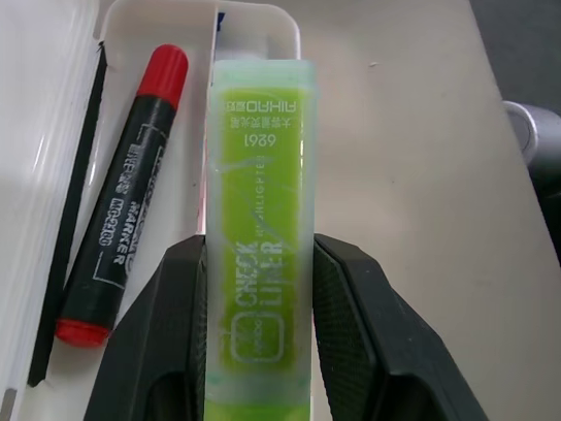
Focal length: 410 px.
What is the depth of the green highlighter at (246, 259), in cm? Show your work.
Actual span ~ 2.3 cm
Opposite edges: (208, 259), (312, 260)
Span in the image = sqrt((312 - 208)**2 + (260 - 259)**2) = 104 px
Distance from the camera = focal length * actual span / span in the image = 410 * 2.3 / 104 = 9.1 cm
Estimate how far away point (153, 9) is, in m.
0.179
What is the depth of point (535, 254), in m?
0.171
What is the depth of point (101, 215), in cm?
14.0
